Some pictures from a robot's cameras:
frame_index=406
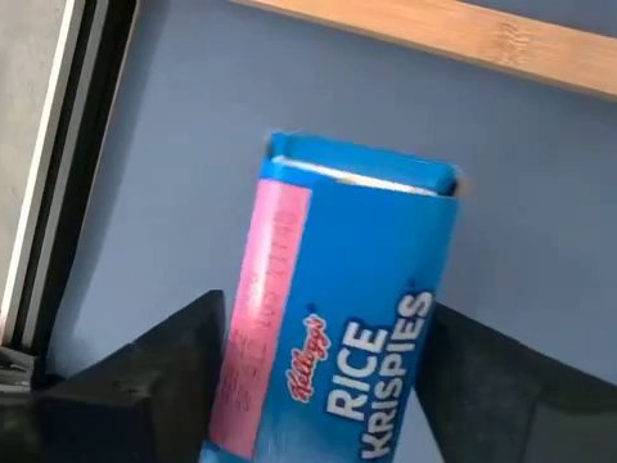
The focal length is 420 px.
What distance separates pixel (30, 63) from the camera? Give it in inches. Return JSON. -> {"answer_in": 39.8}
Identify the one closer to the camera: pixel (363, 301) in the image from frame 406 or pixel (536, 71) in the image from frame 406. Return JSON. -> {"answer": "pixel (363, 301) in the image from frame 406"}
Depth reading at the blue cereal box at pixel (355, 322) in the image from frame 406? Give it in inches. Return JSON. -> {"answer_in": 3.0}
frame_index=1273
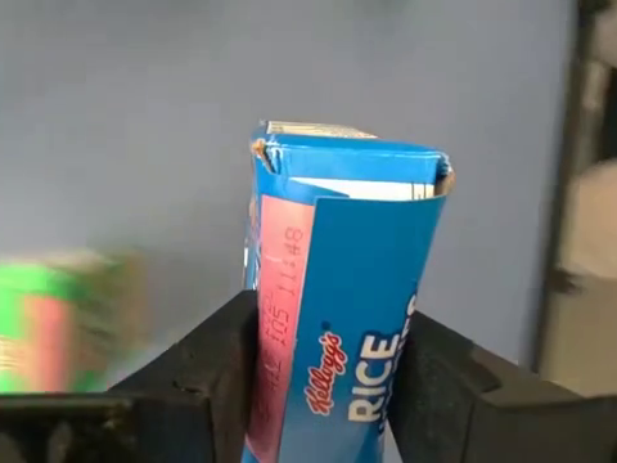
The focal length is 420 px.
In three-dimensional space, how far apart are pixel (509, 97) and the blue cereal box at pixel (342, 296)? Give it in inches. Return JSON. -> {"answer_in": 12.5}
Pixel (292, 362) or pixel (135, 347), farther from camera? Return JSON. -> {"answer": "pixel (135, 347)"}
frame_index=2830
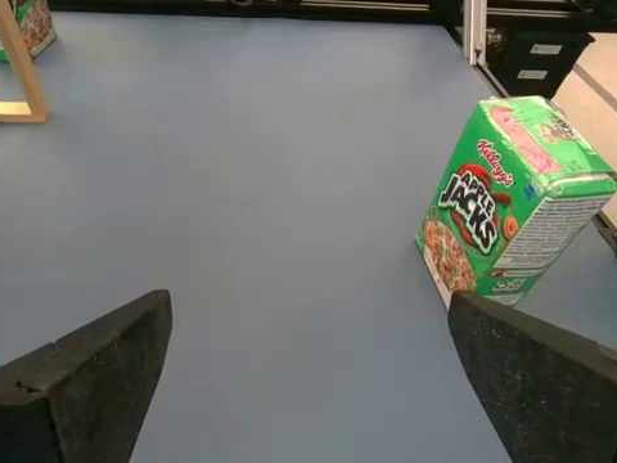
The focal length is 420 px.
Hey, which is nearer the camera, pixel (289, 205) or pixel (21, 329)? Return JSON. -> {"answer": "pixel (21, 329)"}
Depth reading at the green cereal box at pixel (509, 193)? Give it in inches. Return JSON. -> {"answer_in": 8.6}
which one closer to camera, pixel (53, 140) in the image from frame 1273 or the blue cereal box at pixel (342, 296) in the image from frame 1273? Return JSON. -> {"answer": "blue cereal box at pixel (342, 296) in the image from frame 1273"}
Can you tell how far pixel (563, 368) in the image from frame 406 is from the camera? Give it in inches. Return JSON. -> {"answer_in": 2.7}
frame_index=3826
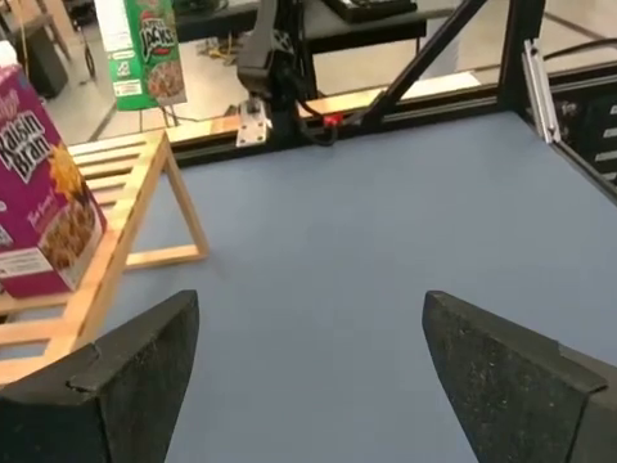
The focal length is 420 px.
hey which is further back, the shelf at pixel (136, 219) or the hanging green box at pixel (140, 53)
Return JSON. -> {"answer": "hanging green box"}
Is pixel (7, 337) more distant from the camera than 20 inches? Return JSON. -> {"answer": false}
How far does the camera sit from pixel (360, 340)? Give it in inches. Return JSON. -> {"answer_in": 15.7}
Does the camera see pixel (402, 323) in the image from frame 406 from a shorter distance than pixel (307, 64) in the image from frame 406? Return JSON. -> {"answer": true}
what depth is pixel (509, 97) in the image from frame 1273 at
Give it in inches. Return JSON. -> {"answer_in": 13.0}
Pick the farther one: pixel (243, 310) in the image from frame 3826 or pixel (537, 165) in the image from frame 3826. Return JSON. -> {"answer": "pixel (537, 165) in the image from frame 3826"}
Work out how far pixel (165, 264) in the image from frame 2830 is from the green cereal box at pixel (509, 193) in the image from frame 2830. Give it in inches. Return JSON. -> {"answer_in": 8.5}
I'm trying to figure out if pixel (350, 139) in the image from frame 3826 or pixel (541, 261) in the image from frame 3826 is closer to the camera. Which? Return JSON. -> {"answer": "pixel (541, 261) in the image from frame 3826"}
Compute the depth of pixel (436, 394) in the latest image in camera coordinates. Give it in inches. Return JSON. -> {"answer_in": 13.8}
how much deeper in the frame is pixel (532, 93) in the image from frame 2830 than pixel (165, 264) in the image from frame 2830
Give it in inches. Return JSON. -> {"answer_in": 16.6}
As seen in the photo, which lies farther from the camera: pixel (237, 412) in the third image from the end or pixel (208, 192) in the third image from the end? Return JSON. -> {"answer": "pixel (208, 192) in the third image from the end"}
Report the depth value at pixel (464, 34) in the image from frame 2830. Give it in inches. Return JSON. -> {"answer_in": 21.9}
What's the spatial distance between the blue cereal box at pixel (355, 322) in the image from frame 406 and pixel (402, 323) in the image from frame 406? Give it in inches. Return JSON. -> {"answer_in": 0.3}
